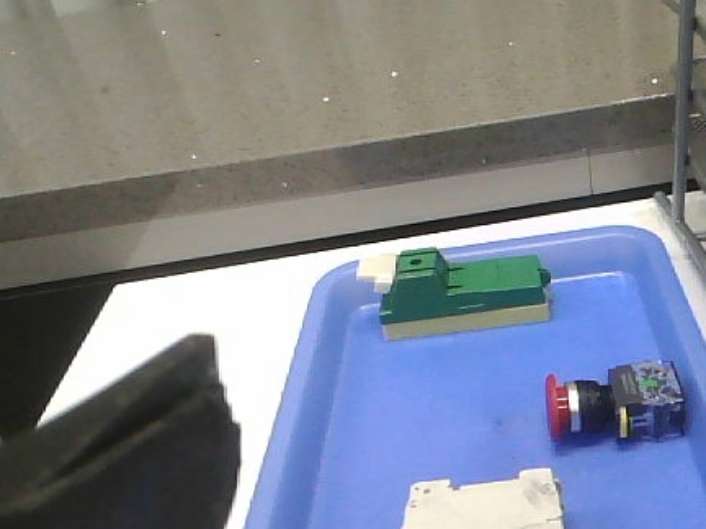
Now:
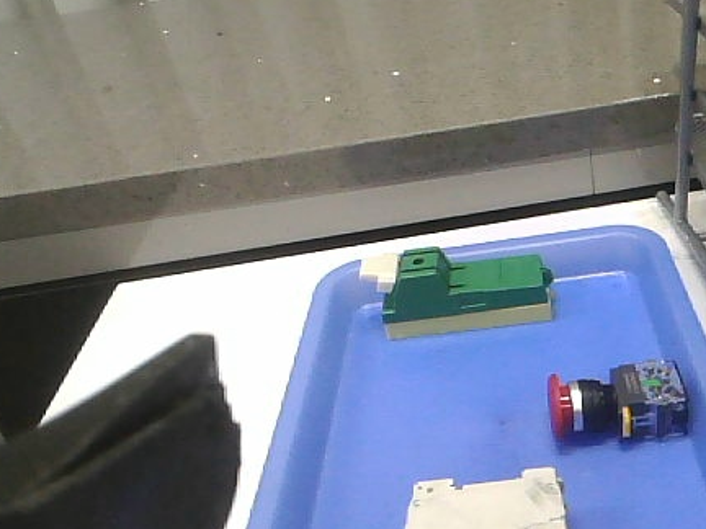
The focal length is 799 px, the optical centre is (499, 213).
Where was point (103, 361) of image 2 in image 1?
[101, 362]
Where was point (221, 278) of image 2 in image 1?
[219, 279]
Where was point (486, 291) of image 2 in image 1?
[484, 291]
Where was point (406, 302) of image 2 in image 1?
[404, 303]
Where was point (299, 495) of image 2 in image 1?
[297, 496]
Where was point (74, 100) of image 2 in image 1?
[72, 101]
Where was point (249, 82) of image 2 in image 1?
[247, 83]
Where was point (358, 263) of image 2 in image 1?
[356, 264]
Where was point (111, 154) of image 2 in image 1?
[110, 155]
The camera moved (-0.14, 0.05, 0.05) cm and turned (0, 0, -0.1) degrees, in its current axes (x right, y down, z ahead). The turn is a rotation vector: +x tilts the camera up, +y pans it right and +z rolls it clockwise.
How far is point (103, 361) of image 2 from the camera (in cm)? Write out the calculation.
Match in image 1: (101, 362)
Lens distortion: small
With the camera's turn undone = (101, 362) rotated by (0, 0, 0.1) degrees = (101, 361)
Shift in x = 101 - 103 = -2 px, too small to triangulate
Estimated depth ≈ 59.4 cm
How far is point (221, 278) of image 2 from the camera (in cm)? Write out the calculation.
Match in image 1: (219, 279)
Lens distortion: small
With the camera's turn undone = (219, 279) rotated by (0, 0, 0.1) degrees = (219, 279)
Shift in x = 219 - 221 = -2 px, too small to triangulate
Estimated depth ≈ 67.4 cm
